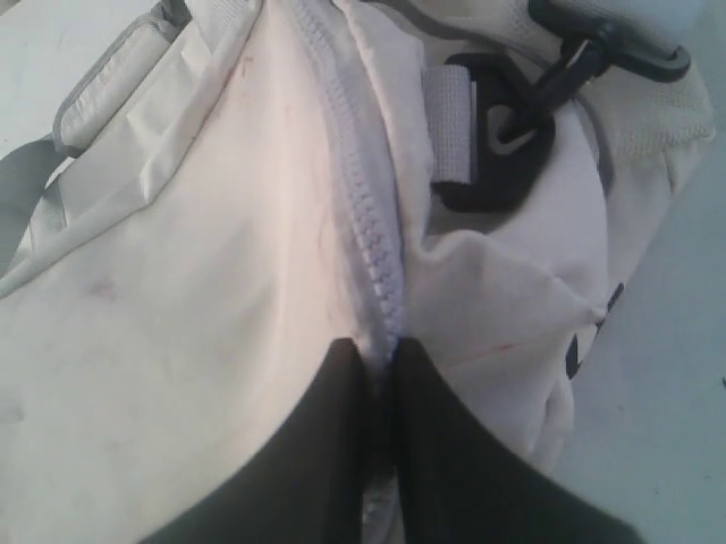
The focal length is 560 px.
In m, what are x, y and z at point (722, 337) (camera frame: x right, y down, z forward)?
(0.140, 0.035, 0.220)

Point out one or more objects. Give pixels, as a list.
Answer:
- black buckle [494, 142]

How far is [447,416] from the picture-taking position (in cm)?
8.5

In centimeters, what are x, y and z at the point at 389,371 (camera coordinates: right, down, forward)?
(0.5, 2.3, 10.3)

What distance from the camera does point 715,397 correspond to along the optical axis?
22.0 centimetres

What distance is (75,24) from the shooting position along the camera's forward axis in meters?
0.452

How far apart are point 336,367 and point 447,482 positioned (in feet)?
0.124

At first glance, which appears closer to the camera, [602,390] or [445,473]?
[445,473]

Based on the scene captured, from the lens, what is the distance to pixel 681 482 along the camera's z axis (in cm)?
22.3

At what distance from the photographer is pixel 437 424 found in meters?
0.083

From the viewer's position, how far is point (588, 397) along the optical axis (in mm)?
243

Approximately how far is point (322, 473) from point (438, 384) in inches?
1.16

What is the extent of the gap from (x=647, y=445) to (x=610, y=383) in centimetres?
2.7

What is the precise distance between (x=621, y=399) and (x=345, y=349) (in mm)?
174

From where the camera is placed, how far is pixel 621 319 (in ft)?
0.784

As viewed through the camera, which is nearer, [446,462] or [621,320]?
[446,462]

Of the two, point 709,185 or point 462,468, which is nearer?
point 462,468

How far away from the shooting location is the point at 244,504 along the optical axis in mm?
65
